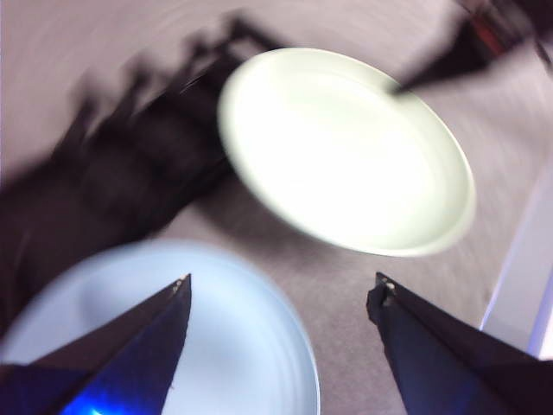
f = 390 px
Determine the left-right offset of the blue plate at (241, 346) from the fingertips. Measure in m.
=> left 0.031
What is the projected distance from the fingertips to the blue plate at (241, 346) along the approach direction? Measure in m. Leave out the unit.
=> 0.127
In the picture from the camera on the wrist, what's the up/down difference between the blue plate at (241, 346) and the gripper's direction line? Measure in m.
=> down 0.130
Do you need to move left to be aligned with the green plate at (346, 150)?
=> no
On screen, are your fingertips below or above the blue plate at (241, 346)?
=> above
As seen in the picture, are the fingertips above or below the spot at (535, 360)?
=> above
